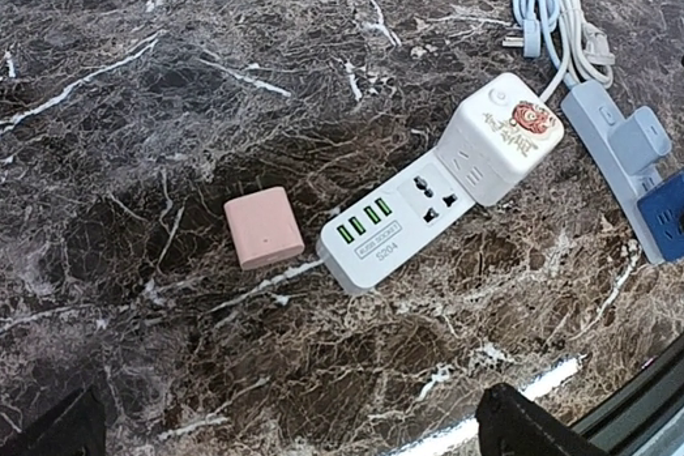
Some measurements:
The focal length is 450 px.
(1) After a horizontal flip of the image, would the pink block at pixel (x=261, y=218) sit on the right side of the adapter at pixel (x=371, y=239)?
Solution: yes
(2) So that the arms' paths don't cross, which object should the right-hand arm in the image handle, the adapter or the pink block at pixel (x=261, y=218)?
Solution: the adapter
